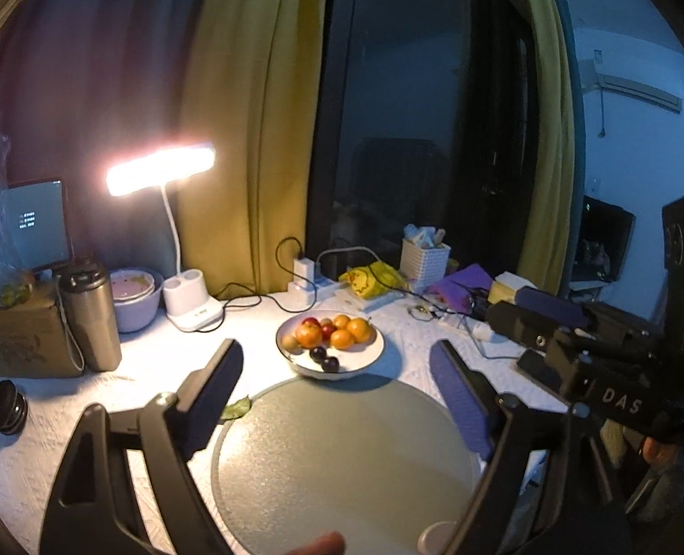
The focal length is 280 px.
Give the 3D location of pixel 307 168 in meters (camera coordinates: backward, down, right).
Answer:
(-0.500, -0.209, -0.066)

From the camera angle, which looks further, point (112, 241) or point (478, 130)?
point (478, 130)

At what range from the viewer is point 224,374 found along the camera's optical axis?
0.315 ft

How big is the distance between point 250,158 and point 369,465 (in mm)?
520

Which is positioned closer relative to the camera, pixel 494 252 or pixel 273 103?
pixel 273 103

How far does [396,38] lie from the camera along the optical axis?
1.894 ft

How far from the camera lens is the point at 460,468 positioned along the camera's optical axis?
25.3cm

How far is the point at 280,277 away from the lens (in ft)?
2.035

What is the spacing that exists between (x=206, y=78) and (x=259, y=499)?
588 mm

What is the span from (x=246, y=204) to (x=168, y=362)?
1.029ft

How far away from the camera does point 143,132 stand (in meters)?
0.349

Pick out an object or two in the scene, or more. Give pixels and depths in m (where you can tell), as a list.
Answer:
- leaf (235, 408): 0.313 m
- steel tumbler (90, 320)
- lit desk lamp (187, 305): 0.471 m
- lilac bowl (139, 315): 0.385 m
- round frosted glass plate (336, 458)
- white bowl (372, 356): 0.430 m

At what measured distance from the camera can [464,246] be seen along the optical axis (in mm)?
1191

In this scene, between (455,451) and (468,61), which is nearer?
(455,451)

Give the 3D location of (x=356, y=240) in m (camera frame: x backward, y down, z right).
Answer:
(-0.802, -0.109, 0.043)

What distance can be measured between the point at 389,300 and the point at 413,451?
1.268ft

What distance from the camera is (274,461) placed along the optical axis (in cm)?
25.4

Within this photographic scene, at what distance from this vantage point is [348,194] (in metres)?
0.711
